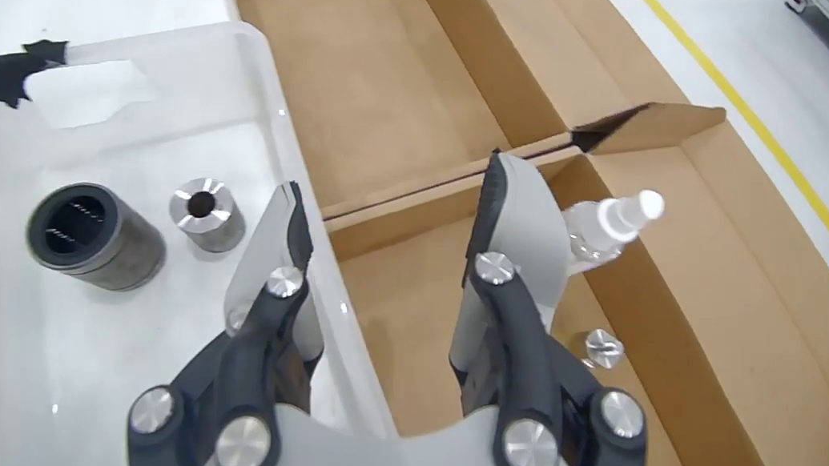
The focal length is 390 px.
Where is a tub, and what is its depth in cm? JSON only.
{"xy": [271, 72], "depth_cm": 24.6}
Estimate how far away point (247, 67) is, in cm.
28.1
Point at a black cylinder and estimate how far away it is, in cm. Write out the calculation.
Position in the image: (97, 249)
Opposite edges: (82, 280), (114, 194)
Size in pixels = √((114 − 82)² + (280 − 194)²) = 92 px
Actual size ≈ 5.2 cm
Depth = focal length × actual size ÷ size in pixels = 390 × 5.2 ÷ 92 = 22.0 cm
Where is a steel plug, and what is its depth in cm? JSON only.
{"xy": [209, 215], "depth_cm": 24.8}
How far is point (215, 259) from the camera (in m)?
0.287
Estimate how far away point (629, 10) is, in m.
1.589
